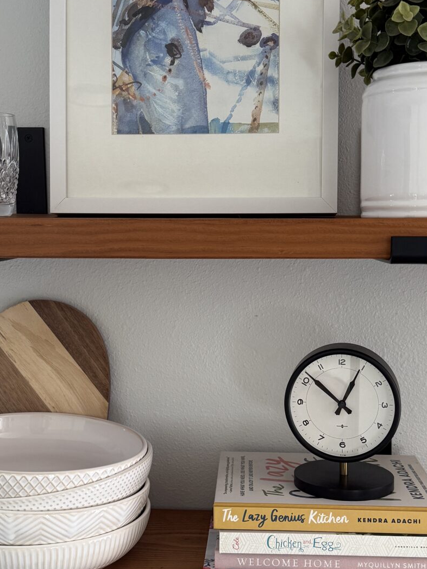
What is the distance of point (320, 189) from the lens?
3.37 feet

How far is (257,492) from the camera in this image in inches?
36.6

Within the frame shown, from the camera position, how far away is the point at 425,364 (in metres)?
1.09

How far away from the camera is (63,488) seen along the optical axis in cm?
88

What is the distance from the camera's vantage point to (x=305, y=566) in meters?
0.88

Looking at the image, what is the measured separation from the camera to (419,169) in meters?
0.86

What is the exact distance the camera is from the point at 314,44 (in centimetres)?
102

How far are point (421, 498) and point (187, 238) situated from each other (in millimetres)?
390

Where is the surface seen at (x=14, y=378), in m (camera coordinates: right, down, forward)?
(-0.27, 0.13, 1.11)

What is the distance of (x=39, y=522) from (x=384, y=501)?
1.23 feet

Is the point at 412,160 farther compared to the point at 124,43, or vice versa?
the point at 124,43

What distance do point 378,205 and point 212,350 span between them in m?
0.33

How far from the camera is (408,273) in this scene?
1082mm

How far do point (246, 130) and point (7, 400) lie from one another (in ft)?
1.59

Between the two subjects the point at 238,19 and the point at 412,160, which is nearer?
the point at 412,160

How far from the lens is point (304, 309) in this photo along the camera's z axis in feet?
3.59

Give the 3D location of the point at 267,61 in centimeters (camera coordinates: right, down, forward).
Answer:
(7, -28, 103)

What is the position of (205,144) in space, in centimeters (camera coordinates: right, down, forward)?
(-1, -18, 104)

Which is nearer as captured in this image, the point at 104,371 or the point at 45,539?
the point at 45,539

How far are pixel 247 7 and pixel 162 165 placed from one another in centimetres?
23

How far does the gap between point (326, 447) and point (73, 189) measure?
0.45 meters
